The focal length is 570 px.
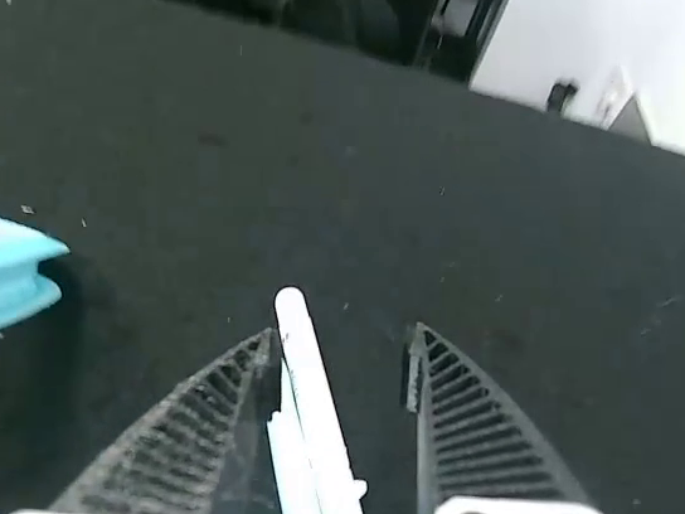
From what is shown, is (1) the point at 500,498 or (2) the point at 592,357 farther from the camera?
(2) the point at 592,357

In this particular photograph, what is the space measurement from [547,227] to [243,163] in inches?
6.04

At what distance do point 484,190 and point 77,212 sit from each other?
0.636 feet

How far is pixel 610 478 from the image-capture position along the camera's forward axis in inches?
8.07

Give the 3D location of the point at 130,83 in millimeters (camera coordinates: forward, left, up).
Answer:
(301, 112, 92)

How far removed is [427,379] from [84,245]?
0.17 metres

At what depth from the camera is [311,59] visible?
0.35 meters

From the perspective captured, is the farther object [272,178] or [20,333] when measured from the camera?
[272,178]

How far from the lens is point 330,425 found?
0.432 ft

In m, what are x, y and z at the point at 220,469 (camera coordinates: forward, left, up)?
(0.089, 0.019, -0.033)

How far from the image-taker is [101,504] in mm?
80

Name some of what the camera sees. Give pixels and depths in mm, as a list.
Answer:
- white pen (315, 420): 131 mm
- pale blue pen (291, 470): 131 mm

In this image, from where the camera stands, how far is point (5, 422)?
0.581 ft

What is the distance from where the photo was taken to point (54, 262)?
22.0 cm

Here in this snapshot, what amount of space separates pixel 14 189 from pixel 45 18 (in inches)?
5.65

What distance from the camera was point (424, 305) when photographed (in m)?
0.24

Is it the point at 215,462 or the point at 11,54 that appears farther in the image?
the point at 11,54

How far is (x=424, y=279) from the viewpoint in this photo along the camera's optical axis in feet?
0.82
